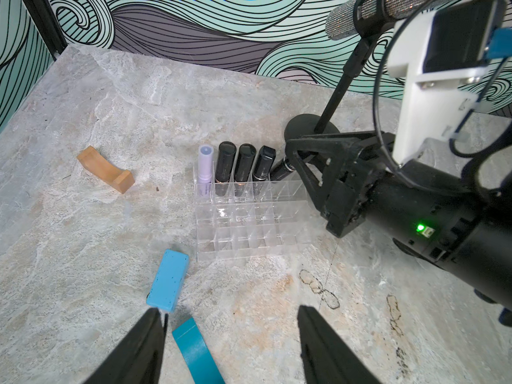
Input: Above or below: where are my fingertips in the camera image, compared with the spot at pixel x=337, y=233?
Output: The fingertips appear below the spot at pixel x=337, y=233 in the camera image.
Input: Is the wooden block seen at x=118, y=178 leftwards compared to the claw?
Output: Yes
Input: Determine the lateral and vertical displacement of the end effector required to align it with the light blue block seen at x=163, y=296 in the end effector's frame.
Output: The gripper should go 2.8 inches to the left and 4.1 inches down.
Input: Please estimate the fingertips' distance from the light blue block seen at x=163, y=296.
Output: Looks like 6.2 inches.
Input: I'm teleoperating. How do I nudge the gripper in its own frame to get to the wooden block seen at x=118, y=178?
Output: In gripper coordinates, the offset from the fingertips to the wooden block seen at x=118, y=178 is 6.0 inches to the left, 1.0 inches down and 8.2 inches forward.
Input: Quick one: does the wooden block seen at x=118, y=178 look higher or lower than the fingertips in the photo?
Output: The wooden block seen at x=118, y=178 is higher in the photo.
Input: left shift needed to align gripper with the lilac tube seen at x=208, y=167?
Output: Yes
